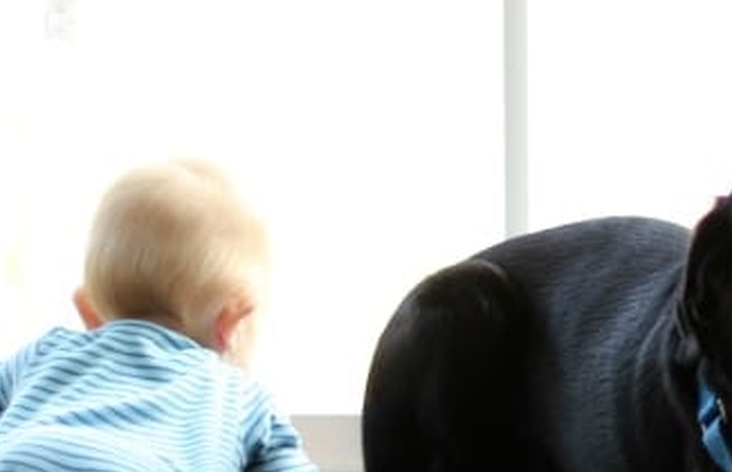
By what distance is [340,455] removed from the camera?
10.9ft

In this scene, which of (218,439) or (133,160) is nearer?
(218,439)

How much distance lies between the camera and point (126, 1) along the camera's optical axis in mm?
3319

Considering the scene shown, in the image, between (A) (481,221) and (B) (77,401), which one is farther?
(A) (481,221)

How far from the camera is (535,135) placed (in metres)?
3.27

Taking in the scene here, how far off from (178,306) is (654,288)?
607 mm

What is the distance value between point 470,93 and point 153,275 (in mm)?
577

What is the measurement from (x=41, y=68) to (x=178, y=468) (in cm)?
87

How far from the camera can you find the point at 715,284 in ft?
7.92

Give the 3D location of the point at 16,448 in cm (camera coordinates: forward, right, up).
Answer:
(256, -37, -23)

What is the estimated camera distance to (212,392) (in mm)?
2826

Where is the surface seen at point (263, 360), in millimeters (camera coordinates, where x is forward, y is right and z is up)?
(3362, -143, -174)

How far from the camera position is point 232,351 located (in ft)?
9.98

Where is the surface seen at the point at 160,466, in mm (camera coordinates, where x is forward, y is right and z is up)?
(2621, -224, -251)

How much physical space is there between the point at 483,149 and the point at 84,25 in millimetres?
576

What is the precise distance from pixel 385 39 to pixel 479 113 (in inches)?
6.5

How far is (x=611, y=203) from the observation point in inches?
129

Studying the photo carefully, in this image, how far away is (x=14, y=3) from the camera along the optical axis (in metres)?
3.32

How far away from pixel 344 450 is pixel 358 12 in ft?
1.98

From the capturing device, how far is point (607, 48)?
3.25 meters

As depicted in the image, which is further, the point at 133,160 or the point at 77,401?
the point at 133,160
